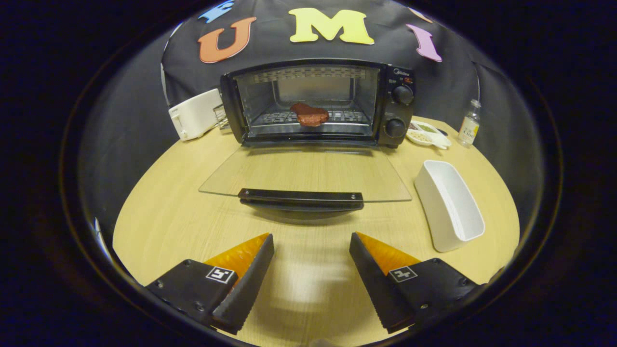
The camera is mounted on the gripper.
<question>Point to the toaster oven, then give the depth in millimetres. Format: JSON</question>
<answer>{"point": [318, 104], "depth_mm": 418}</answer>
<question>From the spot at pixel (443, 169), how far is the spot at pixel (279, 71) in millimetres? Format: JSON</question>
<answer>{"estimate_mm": 350}</answer>
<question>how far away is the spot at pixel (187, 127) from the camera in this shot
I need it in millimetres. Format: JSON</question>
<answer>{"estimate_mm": 358}</answer>
